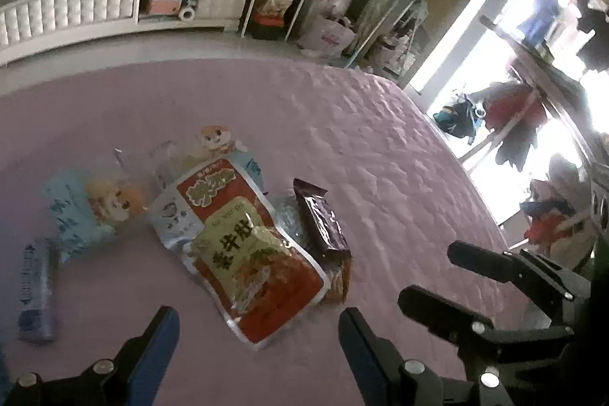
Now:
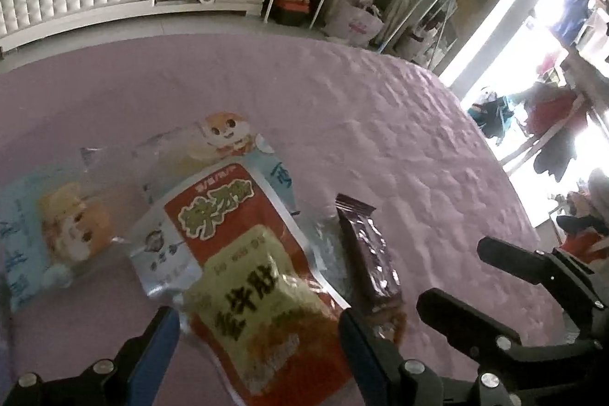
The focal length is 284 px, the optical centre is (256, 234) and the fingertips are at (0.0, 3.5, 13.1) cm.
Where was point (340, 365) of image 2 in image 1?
[300, 287]
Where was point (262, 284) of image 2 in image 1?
[243, 231]
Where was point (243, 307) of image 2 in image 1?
[231, 247]
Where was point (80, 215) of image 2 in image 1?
[120, 192]
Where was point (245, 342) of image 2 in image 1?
[233, 271]
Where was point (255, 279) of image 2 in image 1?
[238, 228]
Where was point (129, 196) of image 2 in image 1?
[148, 183]
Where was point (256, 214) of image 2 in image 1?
[238, 189]
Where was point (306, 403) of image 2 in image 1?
[279, 320]
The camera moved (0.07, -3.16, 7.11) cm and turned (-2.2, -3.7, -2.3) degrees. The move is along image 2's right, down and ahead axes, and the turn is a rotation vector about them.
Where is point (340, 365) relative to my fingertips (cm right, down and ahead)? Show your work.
In image 1: (300, 287)
Lens distortion: too large to triangulate
Depth: about 12.2 cm
Right of the camera: about 4.0 cm
Down from the camera: about 6.3 cm
Offset = (right, down, depth) - fingertips = (4.0, 6.3, 12.2) - (0.0, 3.5, 13.1) = (4.0, 2.8, -0.9) cm
Would closing now pinch that exact spot? no
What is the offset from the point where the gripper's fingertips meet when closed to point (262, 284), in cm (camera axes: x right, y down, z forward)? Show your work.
In image 1: (243, 231)
Lens distortion: small
Corrected for the turn = (243, 231) rotated by (2.2, 3.7, 2.3) degrees = (262, 220)
Parallax in y = 220 - 284 = -64 px
Pixels from centre = 220 - 234 = -14 px
Depth = (focal length * move down - pixels from centre * move ahead) / parallax = (284 * (-3.16) - (-14) * 7.11) / (-64) = (-897.44 - (-99.54)) / (-64) = -797.9 / (-64) = 12.5 cm
Right of the camera = (x - centre x) * depth / focal length = (262 - 256) * 12.5 / 284 = 0.3 cm
Down from the camera = (y - centre y) * depth / focal length = (284 - 234) * 12.5 / 284 = 2.2 cm
Offset = (right, down, depth) - fingertips = (0.3, 2.2, 12.5) - (0.0, 3.5, 13.1) = (0.3, -1.3, -0.6) cm
Would closing now pinch that exact spot? maybe
